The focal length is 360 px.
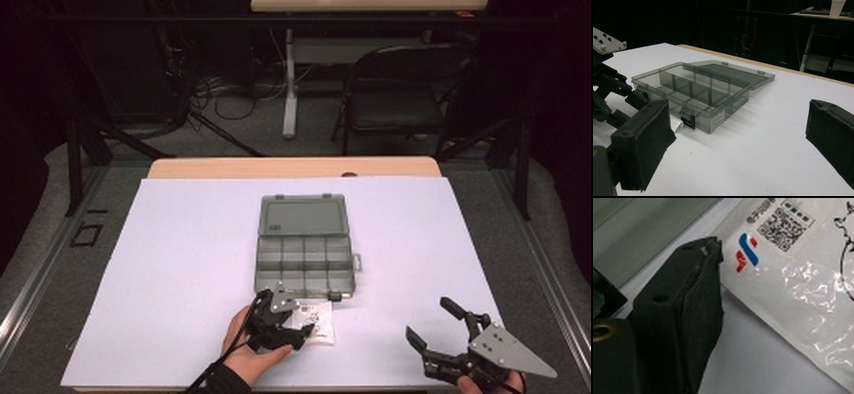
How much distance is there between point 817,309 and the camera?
0.100m

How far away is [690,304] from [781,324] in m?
0.038

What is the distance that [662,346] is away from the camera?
0.069m

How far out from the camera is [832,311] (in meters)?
0.100

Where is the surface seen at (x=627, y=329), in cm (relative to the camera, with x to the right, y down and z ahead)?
(-1.6, 0.6, 6.9)

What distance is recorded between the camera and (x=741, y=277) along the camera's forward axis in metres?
0.105

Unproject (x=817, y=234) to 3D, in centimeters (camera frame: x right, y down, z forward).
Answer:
(2.8, -1.9, 10.5)

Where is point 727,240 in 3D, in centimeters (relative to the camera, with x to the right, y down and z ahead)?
(0.1, -1.6, 10.9)

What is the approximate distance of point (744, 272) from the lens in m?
0.105

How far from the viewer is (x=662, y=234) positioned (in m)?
0.109

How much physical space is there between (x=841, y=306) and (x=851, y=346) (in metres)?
0.012

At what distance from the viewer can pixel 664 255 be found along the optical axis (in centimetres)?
11.6

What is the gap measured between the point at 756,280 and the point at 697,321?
0.032 m

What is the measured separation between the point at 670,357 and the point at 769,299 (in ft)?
0.136

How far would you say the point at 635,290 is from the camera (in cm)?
11.3

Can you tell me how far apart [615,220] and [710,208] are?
0.129ft

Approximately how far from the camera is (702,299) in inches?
3.18

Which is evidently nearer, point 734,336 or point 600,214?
point 600,214

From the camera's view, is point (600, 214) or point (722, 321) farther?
point (722, 321)

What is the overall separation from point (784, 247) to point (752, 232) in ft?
0.035
